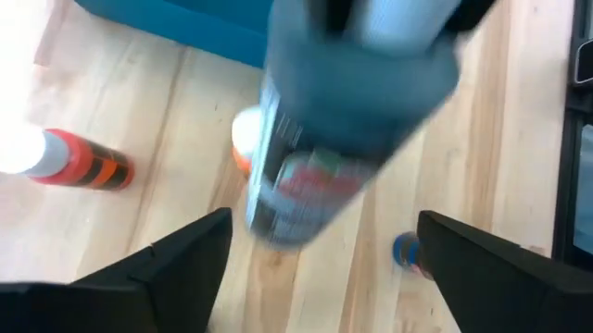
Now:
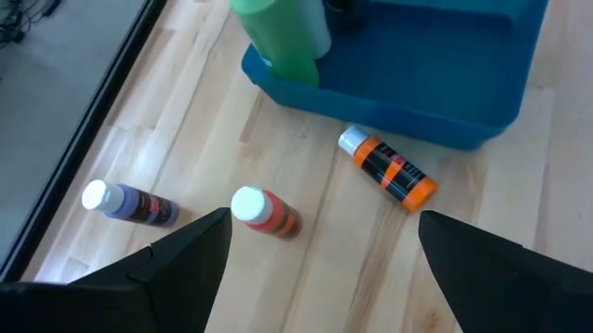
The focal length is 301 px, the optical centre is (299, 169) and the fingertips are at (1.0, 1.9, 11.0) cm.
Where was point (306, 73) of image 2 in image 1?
out of view
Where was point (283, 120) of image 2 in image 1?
[100, 37]
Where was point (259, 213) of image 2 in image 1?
[41, 161]
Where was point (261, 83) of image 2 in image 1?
out of view
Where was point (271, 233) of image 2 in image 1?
[79, 185]
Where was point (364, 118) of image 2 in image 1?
[201, 40]
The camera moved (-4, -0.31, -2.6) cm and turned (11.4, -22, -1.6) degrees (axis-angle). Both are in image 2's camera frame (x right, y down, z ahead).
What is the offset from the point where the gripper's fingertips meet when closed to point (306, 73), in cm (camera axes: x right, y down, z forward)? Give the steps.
In image 1: out of view, so can't triangulate
Depth by eye ≈ 31.9 cm
Right of the camera = (x - centre x) · depth / focal length = (306 - 299) · 31.9 / 301 = 0.7 cm
Down from the camera = (y - centre y) · depth / focal length = (73 - 169) · 31.9 / 301 = -10.2 cm
From the fingertips = (right, down, depth) - fingertips = (0.7, -10.2, 31.9) - (1.0, 1.9, 11.0) = (-0.3, -12.1, 20.9) cm
Would closing now pinch that exact spot? no
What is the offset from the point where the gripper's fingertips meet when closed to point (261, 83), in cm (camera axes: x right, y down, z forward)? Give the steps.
In image 1: out of view, so can't triangulate
Depth by eye ≈ 31.5 cm
Right of the camera = (x - centre x) · depth / focal length = (261 - 299) · 31.5 / 301 = -4.0 cm
Down from the camera = (y - centre y) · depth / focal length = (83 - 169) · 31.5 / 301 = -9.0 cm
From the fingertips = (right, down, depth) - fingertips = (-4.0, -9.0, 31.5) - (1.0, 1.9, 11.0) = (-5.0, -10.9, 20.5) cm
Would closing now pinch that exact spot? no
